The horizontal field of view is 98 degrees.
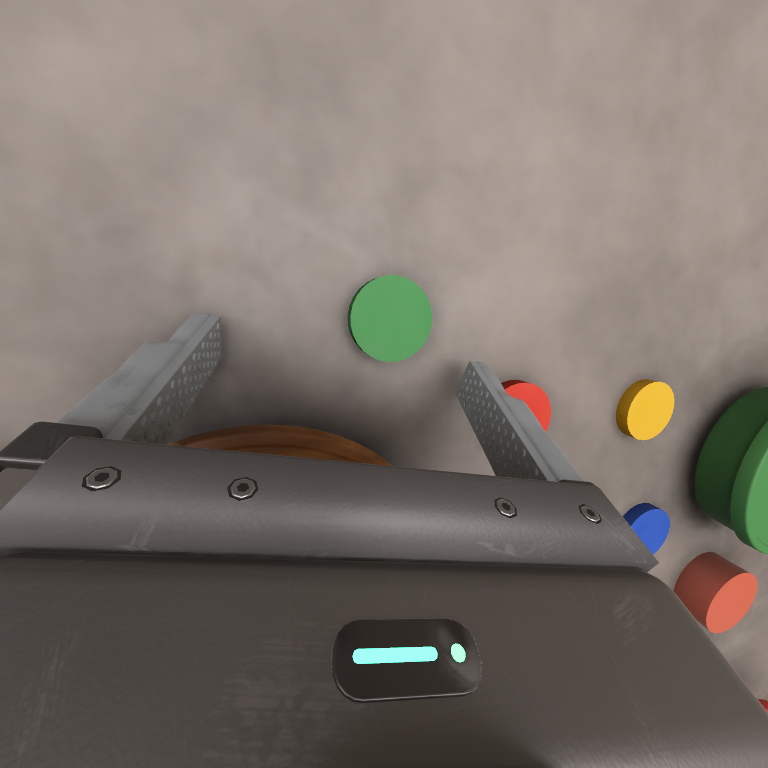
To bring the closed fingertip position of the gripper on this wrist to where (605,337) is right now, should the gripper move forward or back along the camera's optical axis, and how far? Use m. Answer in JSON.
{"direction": "forward", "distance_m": 0.050}

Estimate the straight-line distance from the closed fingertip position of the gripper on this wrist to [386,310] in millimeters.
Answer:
28

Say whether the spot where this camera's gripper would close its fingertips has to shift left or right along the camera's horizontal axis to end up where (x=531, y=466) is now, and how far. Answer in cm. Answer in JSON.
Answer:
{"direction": "right", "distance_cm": 6.2}

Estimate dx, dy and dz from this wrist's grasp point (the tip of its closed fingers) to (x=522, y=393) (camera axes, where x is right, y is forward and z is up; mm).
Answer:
(93, 32, -17)

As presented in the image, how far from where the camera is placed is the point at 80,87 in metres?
0.114

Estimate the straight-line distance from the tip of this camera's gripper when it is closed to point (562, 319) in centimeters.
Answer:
12.7

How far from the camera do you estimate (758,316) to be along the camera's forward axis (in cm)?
23.5

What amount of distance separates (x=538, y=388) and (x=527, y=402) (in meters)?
0.010

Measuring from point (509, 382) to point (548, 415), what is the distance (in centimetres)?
3.3

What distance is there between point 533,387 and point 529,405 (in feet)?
0.035

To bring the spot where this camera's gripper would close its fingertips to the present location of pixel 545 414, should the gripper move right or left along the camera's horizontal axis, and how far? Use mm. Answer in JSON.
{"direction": "right", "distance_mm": 109}

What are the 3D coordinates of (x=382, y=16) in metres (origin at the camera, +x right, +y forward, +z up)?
(-0.001, 0.133, 0.149)

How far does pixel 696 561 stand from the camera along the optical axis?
0.279 metres

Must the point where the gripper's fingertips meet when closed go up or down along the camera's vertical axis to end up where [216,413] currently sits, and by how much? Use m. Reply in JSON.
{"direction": "down", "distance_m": 0.025}

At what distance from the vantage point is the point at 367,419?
6.71 inches

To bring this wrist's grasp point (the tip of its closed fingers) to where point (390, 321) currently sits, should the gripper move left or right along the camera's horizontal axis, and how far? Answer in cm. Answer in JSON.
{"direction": "right", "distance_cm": 1.8}

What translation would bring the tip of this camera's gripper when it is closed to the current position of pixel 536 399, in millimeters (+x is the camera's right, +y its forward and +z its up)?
(102, 36, -20)

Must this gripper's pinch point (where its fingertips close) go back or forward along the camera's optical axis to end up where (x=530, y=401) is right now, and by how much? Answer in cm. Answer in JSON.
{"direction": "forward", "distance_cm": 3.5}

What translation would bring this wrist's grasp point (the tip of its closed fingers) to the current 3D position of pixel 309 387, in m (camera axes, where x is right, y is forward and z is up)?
(-0.021, 0.007, -0.013)

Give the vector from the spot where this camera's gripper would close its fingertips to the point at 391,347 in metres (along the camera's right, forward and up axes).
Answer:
(0.019, 0.005, 0.006)
